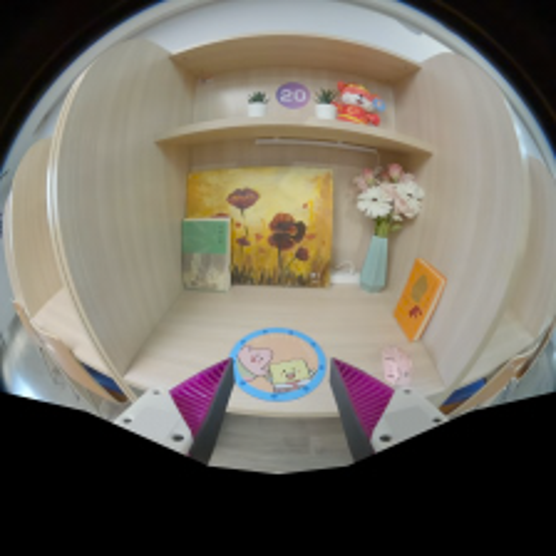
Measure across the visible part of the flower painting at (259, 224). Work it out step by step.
Physical size ≈ 39.4 cm
Edge pixels: (259, 167), (259, 284)
Size in pixels = 284 − 167 = 117 px
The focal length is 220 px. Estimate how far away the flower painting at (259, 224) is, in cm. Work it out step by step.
Depth = focal length × physical size / size in pixels = 220 × 39.4 / 117 = 74.1 cm
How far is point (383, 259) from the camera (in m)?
0.648
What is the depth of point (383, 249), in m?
0.636
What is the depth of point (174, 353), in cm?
46.0
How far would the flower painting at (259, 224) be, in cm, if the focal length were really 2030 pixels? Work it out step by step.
Depth = focal length × physical size / size in pixels = 2030 × 39.4 / 117 = 683.6 cm
